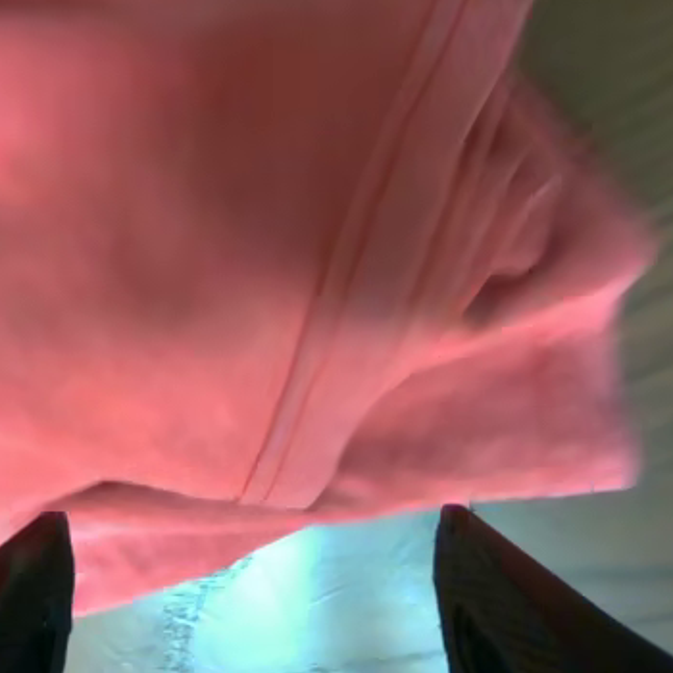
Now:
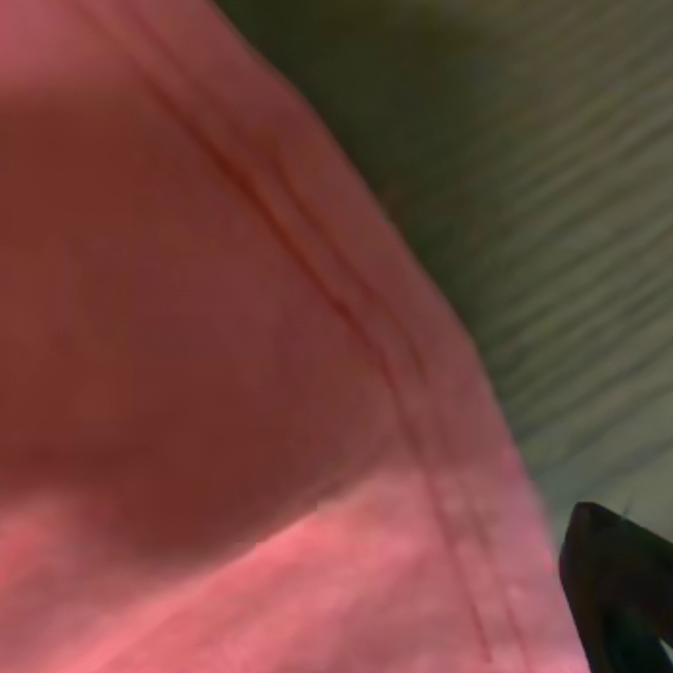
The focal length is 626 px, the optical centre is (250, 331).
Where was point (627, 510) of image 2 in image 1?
[657, 326]
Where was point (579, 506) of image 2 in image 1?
on the gripper
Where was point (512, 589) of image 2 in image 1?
[553, 375]
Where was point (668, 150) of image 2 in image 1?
out of view
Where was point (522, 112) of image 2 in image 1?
out of view
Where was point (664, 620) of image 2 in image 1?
on the gripper
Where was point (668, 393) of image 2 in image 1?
out of view
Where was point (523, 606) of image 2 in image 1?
[560, 389]
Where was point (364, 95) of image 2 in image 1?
out of view
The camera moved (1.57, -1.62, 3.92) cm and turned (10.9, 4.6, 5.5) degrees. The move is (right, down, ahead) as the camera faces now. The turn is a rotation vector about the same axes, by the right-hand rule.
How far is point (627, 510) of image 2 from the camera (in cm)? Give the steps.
In image 1: (657, 326)
Lens distortion: small
Without the rotation = (657, 326) rotated by (-10.9, -4.6, -5.5) degrees = (596, 408)
Parallax in y = 408 − 510 = -102 px
Pixels from centre = 408 − 331 = 77 px
Depth = (focal length × move down − pixels from centre × move ahead) ÷ parallax = (626 × (-1.62) − 77 × 3.92) ÷ (-102) = (-1014.12 − 301.84) ÷ (-102) = -1315.96 ÷ (-102) = 12.9 cm
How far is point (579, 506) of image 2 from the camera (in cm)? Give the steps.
In image 1: it moves with the camera, so can't triangulate
Estimated depth ≈ 9.3 cm
